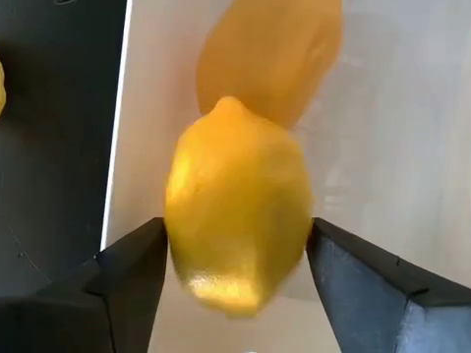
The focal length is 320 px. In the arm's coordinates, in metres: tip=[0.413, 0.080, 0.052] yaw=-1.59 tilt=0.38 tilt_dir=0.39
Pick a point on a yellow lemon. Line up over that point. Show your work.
Yellow lemon: at (237, 220)
Going straight down, the gripper lands at: (241, 234)
Offset right in the picture: about 0.001 m
Offset up in the picture: about 0.008 m
Picture right, in the arm's axes = (cos(yaw), sin(yaw)) = (cos(-1.59), sin(-1.59)) = (-0.019, -1.000)
Picture up, in the arm's axes = (-sin(yaw), cos(yaw)) = (1.000, -0.019)
Move = offset right * picture right + offset up * picture up = 0.001 * (-0.019, -1.000) + 0.008 * (1.000, -0.019) = (0.008, -0.001) m
Goal = tip + move = (0.413, 0.080) + (0.008, -0.001) = (0.421, 0.079) m
Length of the move = sqrt(0.008^2 + (-0.001)^2) = 0.008 m
Lined up already (within 0.02 m)? 0.008 < 0.02, so yes
